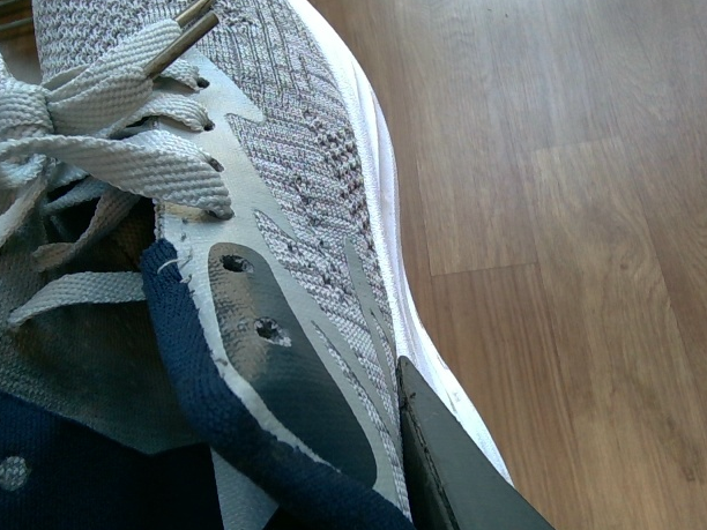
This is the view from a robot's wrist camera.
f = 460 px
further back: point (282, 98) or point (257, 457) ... point (282, 98)
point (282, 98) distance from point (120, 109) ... 3.6 cm
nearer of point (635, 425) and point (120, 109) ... point (120, 109)
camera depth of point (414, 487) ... 7.3 cm
